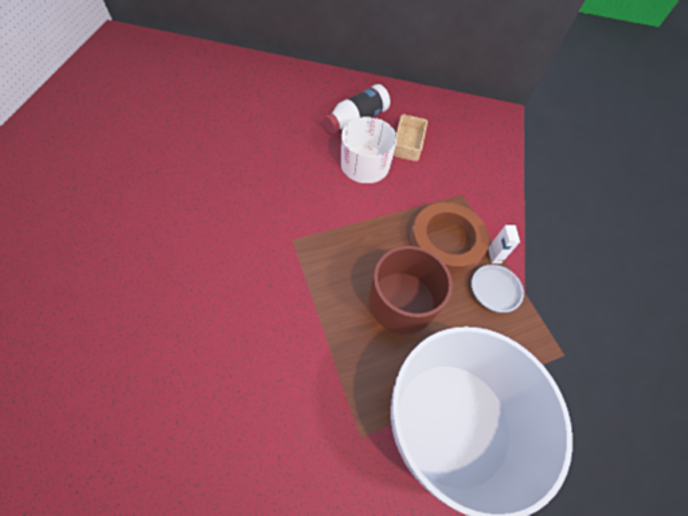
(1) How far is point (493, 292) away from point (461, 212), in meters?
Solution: 0.130 m
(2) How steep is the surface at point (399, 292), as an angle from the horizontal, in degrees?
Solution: 0 degrees
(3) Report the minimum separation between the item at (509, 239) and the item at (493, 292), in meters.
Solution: 0.010 m
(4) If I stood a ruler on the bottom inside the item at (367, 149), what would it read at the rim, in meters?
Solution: 0.060 m
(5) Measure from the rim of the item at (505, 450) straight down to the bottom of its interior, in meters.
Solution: 0.092 m
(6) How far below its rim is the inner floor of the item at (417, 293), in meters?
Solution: 0.068 m
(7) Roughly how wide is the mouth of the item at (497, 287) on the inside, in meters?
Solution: 0.069 m
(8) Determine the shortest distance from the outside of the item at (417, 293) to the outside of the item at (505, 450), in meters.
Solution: 0.030 m
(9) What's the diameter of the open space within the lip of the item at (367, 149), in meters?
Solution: 0.084 m
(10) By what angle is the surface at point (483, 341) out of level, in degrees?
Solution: 84 degrees
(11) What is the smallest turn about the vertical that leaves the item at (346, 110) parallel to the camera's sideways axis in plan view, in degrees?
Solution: 40 degrees
